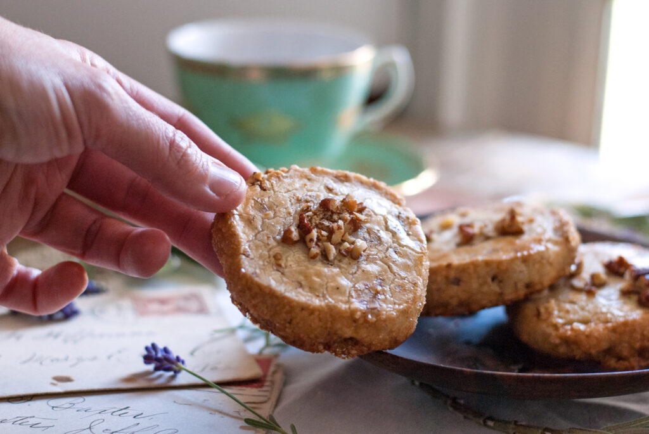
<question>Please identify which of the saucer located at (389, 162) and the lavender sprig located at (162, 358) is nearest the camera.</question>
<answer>lavender sprig</answer>
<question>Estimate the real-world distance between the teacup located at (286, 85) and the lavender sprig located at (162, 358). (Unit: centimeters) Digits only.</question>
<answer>16.3</answer>
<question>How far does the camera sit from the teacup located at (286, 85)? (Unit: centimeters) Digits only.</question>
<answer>42.8</answer>
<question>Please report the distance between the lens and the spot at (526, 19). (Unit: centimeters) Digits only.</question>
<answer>56.9</answer>
